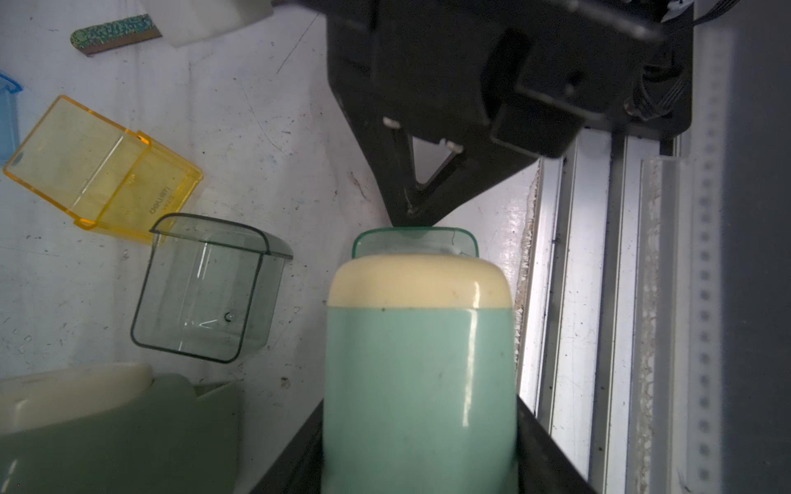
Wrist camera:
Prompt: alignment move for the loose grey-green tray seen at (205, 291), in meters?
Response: left: 0.108 m; up: 0.003 m

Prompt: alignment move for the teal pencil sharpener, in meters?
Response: right: 0.002 m; up: 0.036 m

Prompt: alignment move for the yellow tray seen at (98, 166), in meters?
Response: left: 0.174 m; up: 0.056 m

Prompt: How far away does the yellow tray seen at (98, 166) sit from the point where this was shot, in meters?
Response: 0.155 m

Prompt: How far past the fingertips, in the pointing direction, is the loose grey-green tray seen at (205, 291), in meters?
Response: 0.058 m

